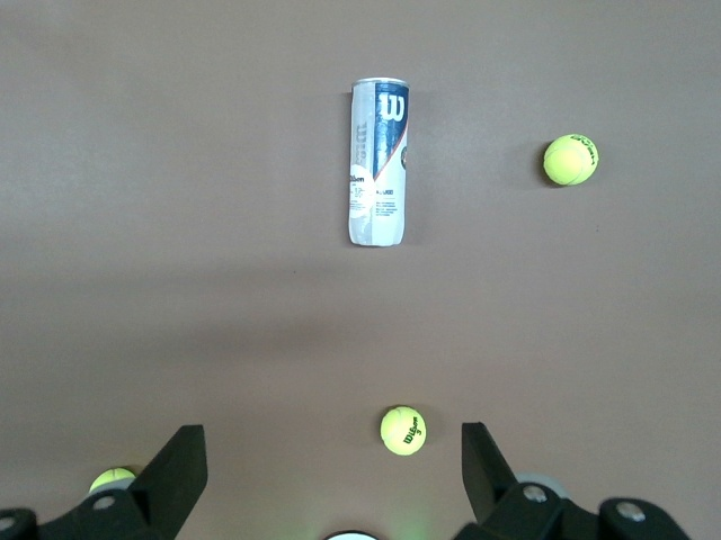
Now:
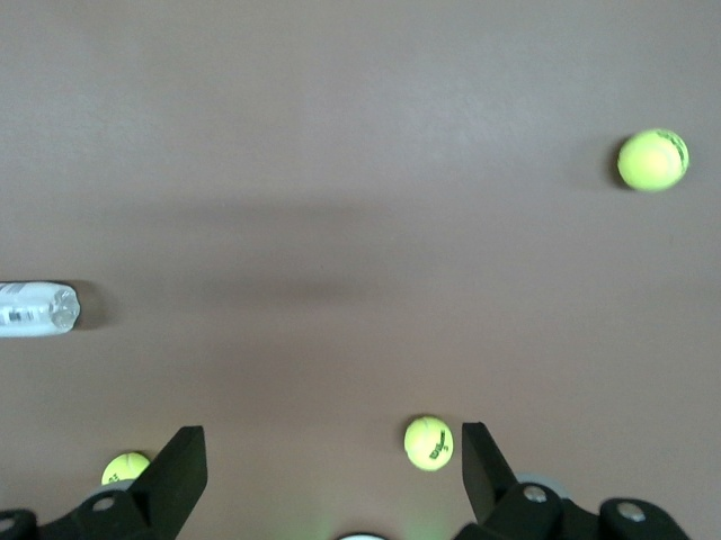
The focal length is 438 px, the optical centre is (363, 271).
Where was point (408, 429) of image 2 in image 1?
[383, 419]
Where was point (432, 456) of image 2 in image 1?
[406, 440]
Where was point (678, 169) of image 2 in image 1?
[591, 165]
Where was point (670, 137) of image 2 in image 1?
[582, 140]
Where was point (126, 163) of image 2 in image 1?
[111, 188]
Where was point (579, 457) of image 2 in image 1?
[543, 435]
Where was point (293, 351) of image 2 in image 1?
[272, 354]
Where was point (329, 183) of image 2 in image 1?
[297, 196]
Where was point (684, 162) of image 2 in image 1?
[595, 159]
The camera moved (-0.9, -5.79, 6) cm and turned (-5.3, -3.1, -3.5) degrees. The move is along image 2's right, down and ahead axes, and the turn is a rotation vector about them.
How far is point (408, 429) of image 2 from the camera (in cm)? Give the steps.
Match in image 1: (383, 419)
Lens distortion: small
Corrected for the turn = (383, 419) rotated by (5.3, 3.1, 3.5) degrees = (398, 377)
Disparity in y = 377 - 429 = -52 px
Pixels from centre = 377 - 271 = 106 px
Depth = (focal length * move down - pixels from centre * move ahead) / disparity = (438 * (-5.79) - 106 * 6) / (-52) = (-2536.02 - 636) / (-52) = -3172.02 / (-52) = 61.0 cm
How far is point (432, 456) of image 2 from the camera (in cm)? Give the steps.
Match in image 1: (406, 440)
Lens distortion: small
Corrected for the turn = (406, 440) rotated by (5.3, 3.1, 3.5) degrees = (419, 399)
Disparity in y = 399 - 456 = -57 px
Pixels from centre = 399 - 271 = 128 px
Depth = (focal length * move down - pixels from centre * move ahead) / disparity = (438 * (-5.79) - 128 * 6) / (-57) = (-2536.02 - 768) / (-57) = -3304.02 / (-57) = 58.0 cm
